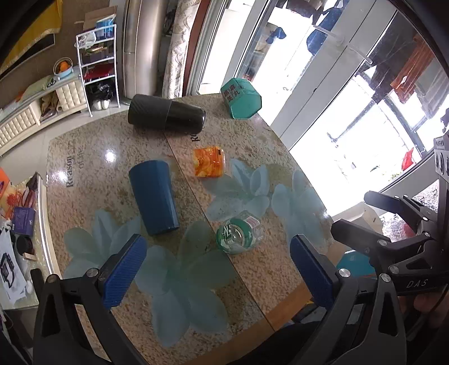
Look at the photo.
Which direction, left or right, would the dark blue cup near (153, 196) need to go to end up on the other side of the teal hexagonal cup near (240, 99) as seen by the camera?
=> right
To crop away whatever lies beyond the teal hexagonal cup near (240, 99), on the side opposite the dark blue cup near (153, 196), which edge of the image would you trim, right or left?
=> right
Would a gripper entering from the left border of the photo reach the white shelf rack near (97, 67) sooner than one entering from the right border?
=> yes
